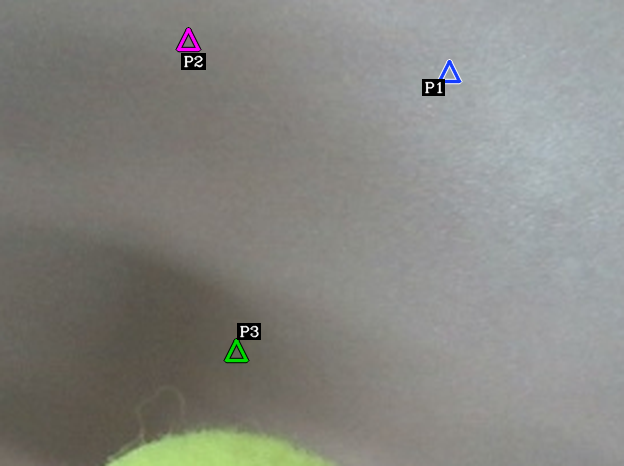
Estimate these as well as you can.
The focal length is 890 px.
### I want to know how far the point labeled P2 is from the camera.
Estimated at 9.4 inches.

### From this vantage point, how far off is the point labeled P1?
Close to 9.4 inches.

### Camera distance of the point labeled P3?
Somewhere near 9.9 inches.

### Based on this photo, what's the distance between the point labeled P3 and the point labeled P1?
~3.8 inches

